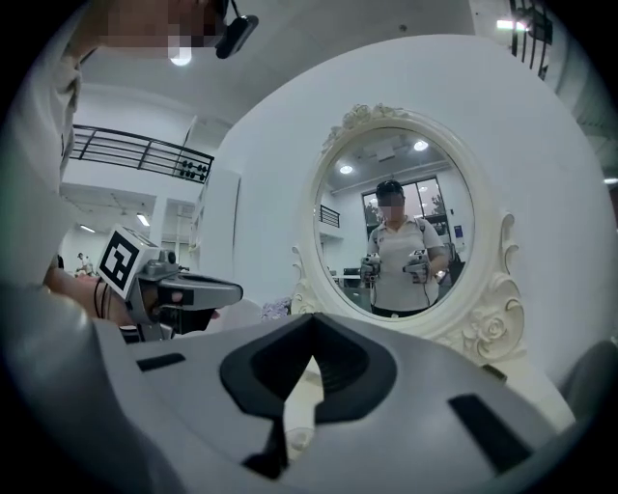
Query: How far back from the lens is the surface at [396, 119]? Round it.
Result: Approximately 29 centimeters.
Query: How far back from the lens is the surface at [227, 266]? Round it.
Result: Approximately 98 centimeters.
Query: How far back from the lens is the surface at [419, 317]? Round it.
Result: Approximately 25 centimeters.
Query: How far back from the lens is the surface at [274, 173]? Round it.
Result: Approximately 75 centimeters.
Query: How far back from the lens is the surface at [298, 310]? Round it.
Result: Approximately 46 centimeters.
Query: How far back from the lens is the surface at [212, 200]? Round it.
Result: Approximately 94 centimeters.
